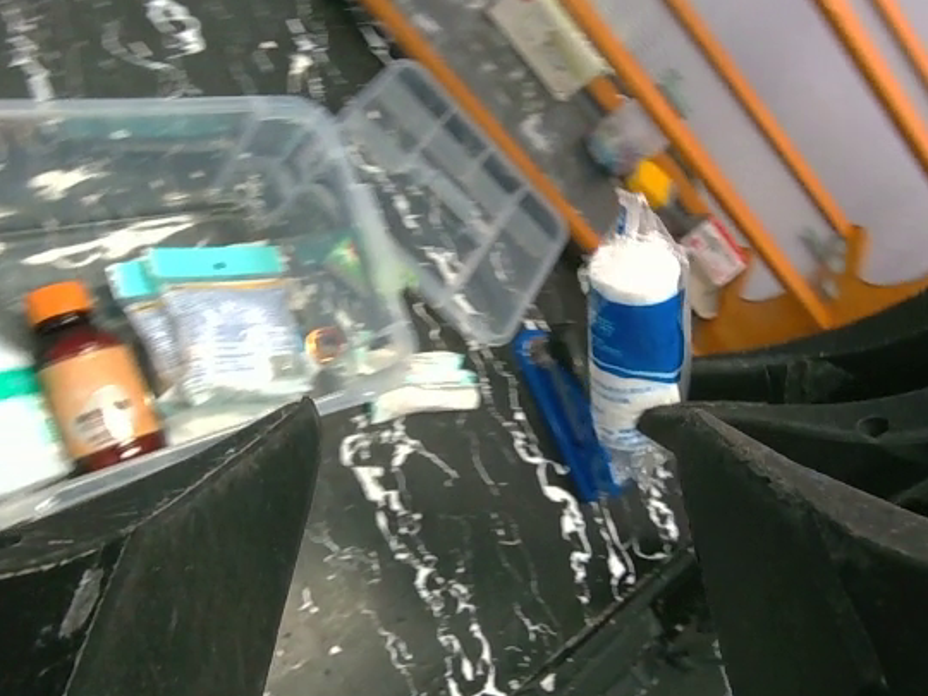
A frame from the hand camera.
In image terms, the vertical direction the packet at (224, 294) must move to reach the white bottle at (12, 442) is down.
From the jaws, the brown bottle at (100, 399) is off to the left as seen in the photo.
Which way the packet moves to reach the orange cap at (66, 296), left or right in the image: left.
